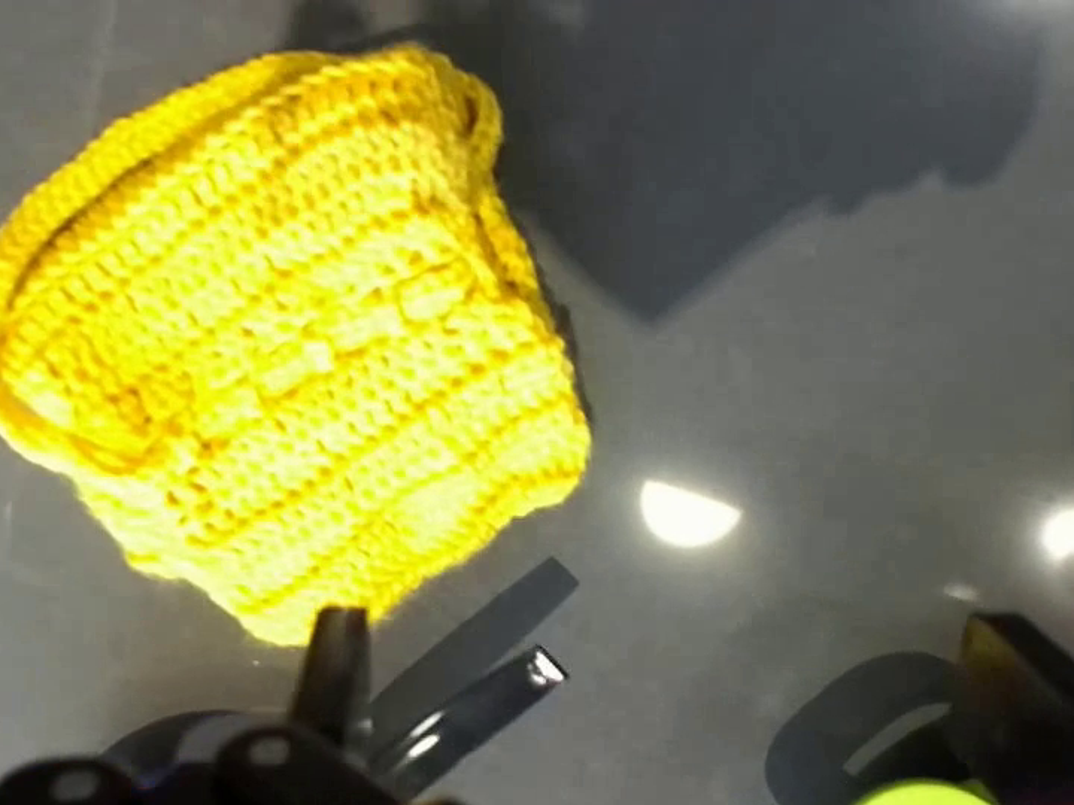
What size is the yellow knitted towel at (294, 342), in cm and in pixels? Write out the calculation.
Physical size ≈ 17.4 cm
Edges: (146, 109), (439, 571)
Size in pixels = sqrt((439 - 146)^2 + (571 - 109)^2) = 547 px
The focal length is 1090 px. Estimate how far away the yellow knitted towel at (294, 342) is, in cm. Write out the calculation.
Distance from the camera = focal length * physical size / size in pixels = 1090 * 17.4 / 547 = 34.7 cm
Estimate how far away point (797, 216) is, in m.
0.370
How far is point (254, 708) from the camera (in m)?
0.443
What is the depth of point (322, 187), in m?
0.319
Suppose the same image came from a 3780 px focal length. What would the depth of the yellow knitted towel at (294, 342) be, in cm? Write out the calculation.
Distance from the camera = focal length * physical size / size in pixels = 3780 * 17.4 / 547 = 120.2 cm
